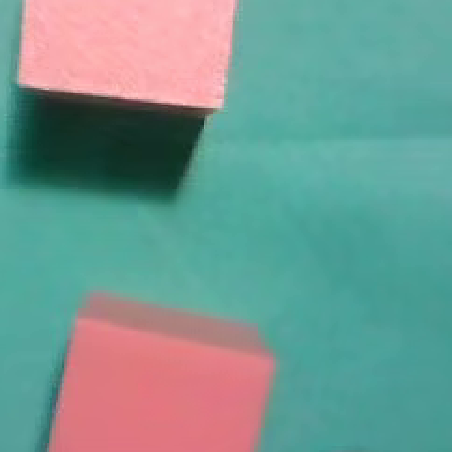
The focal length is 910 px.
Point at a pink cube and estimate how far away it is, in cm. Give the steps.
Pixel: (165, 391)
Edge pixels: (59, 400), (256, 444)
Size in pixels = √((256 - 59)² + (444 - 400)²) = 202 px
Physical size ≈ 2.9 cm
Depth = focal length · physical size / size in pixels = 910 · 2.9 / 202 = 13.1 cm
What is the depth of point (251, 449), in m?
0.133
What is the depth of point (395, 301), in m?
0.161
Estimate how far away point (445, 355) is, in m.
0.162
